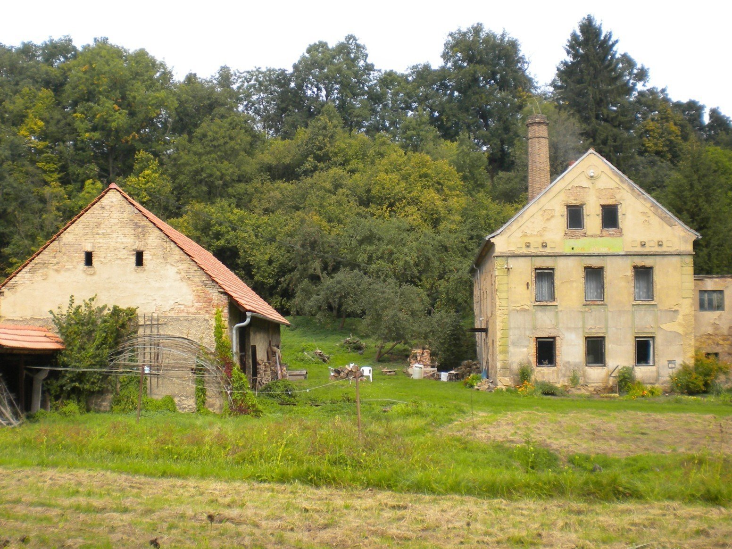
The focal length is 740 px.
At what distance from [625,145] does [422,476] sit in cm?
5269

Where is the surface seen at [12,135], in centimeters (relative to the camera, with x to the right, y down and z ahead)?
(-2387, -938, 4892)

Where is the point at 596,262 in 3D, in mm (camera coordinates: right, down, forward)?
(9370, -505, 30435)

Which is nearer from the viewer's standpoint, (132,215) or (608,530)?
(608,530)

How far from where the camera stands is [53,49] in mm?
59371

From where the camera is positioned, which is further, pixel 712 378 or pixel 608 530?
pixel 712 378

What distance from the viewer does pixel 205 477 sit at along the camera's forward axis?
42.0ft

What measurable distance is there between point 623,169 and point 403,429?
4871cm

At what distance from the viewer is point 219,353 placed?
70.3 feet

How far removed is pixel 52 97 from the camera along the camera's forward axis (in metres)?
53.2

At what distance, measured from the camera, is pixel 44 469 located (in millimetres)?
12761

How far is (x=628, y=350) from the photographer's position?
2983cm

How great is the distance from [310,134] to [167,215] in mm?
14711

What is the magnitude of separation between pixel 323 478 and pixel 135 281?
39.0ft

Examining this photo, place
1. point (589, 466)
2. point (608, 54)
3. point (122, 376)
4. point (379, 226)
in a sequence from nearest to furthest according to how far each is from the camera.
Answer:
1. point (589, 466)
2. point (122, 376)
3. point (379, 226)
4. point (608, 54)

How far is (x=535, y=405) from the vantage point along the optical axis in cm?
2401

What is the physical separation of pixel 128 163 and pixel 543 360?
1530 inches

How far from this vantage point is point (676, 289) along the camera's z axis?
99.1ft

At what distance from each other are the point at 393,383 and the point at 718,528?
2037 cm

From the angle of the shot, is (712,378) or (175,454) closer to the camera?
(175,454)

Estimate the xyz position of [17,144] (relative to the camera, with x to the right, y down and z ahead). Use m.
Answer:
(-23.37, -8.75, 48.62)

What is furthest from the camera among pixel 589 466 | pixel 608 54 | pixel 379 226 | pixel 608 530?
pixel 608 54

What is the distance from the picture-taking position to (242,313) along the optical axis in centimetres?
2387
